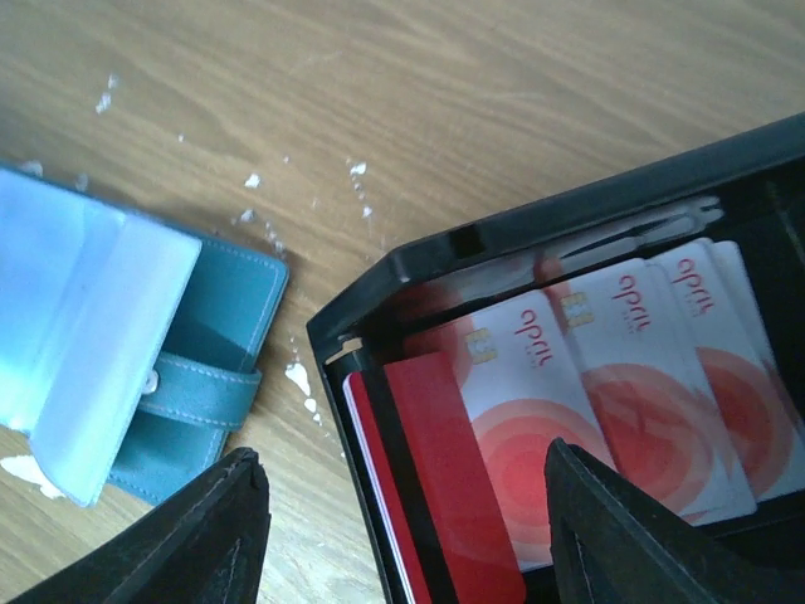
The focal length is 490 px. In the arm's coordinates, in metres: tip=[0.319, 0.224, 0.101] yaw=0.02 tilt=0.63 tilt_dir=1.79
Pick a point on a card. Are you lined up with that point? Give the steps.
Card: pixel (516, 374)
Where the gripper would land if lowered straight down: (432, 441)
Gap right in the picture ≈ 0.026 m
Gap up in the picture ≈ 0.019 m
Picture right, in the arm's axes = (cos(yaw), sin(yaw)) = (cos(0.02), sin(0.02)) = (1.000, 0.020)
Picture up, in the arm's axes = (-sin(yaw), cos(yaw)) = (-0.020, 1.000)
Move = gap right × picture right + gap up × picture up = 0.026 × (1.000, 0.020) + 0.019 × (-0.020, 1.000) = (0.026, 0.020) m
Target = tip + move = (0.319, 0.224) + (0.026, 0.020) = (0.345, 0.244) m
Distance to move = √(0.026² + 0.020²) = 0.033 m
Lined up (within 0.02 m)? 0.033 ≥ 0.02, so no
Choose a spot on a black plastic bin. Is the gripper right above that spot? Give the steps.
Black plastic bin: pixel (752, 170)
Where the gripper would land if lowered straight down: (432, 441)
Gap right in the picture ≈ 0.074 m
Gap up in the picture ≈ 0.062 m
Picture right, in the arm's axes = (cos(yaw), sin(yaw)) = (cos(0.02), sin(0.02)) = (1.000, 0.020)
Picture up, in the arm's axes = (-sin(yaw), cos(yaw)) = (-0.020, 1.000)
Move = gap right × picture right + gap up × picture up = 0.074 × (1.000, 0.020) + 0.062 × (-0.020, 1.000) = (0.073, 0.063) m
Target = tip + move = (0.319, 0.224) + (0.073, 0.063) = (0.392, 0.287) m
Distance to move = √(0.073² + 0.063²) = 0.096 m
Lined up (within 0.02 m)? 0.096 ≥ 0.02, so no
